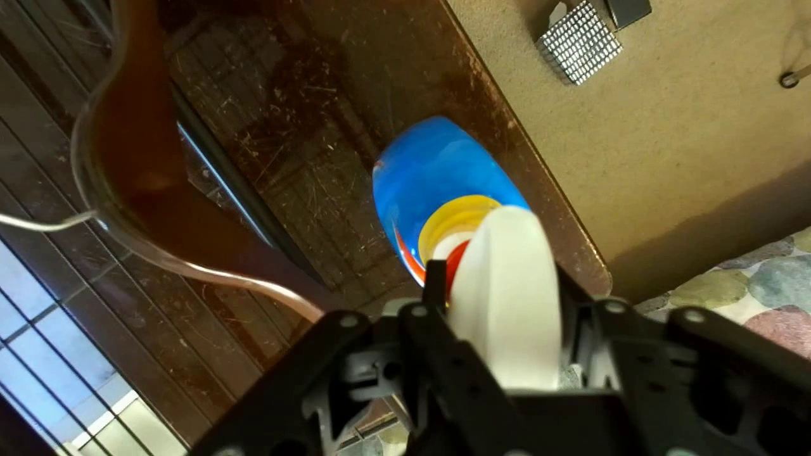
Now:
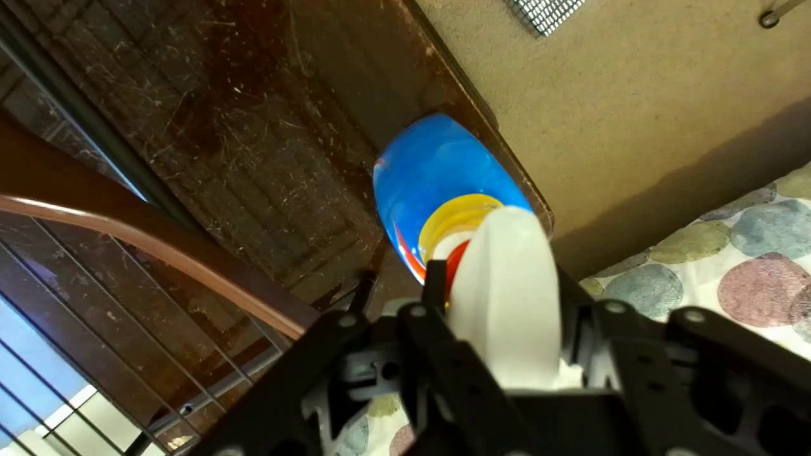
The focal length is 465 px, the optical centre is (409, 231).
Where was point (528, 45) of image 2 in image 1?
[557, 91]
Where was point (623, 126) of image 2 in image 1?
[645, 172]
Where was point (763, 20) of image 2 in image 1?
[783, 80]
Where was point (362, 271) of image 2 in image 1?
hidden
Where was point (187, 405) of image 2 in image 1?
hidden
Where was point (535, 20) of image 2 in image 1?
[567, 70]
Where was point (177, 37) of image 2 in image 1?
[281, 97]
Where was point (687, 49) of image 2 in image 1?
[710, 103]
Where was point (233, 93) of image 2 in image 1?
[326, 148]
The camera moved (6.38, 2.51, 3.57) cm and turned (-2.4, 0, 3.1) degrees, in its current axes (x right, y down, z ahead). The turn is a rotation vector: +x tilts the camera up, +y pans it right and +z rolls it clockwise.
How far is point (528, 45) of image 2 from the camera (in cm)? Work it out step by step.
Same point in image 1: (557, 91)
Lens distortion: small
Corrected for the turn = (557, 91) rotated by (2.4, 0, -3.1) degrees = (551, 62)
Disparity in x = 551 - 528 = 23 px
Pixels from centre = 551 - 409 = 142 px
Depth = (focal length * move right - pixels from centre * move ahead) / disparity = (465 * 6.38 - 142 * 3.57) / 23 = (2966.7 - 506.94) / 23 = 2459.76 / 23 = 106.9 cm
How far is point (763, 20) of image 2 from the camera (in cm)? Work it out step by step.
Same point in image 1: (783, 80)
Lens distortion: small
Corrected for the turn = (783, 80) rotated by (2.4, 0, -3.1) degrees = (779, 38)
Disparity in y = 38 - 20 = 18 px
Pixels from centre = 38 - 231 = -193 px
Depth = (focal length * move down - pixels from centre * move ahead) / disparity = (465 * 2.51 - (-193) * 3.57) / 18 = (1167.15 - (-689.01)) / 18 = 1856.16 / 18 = 103.1 cm
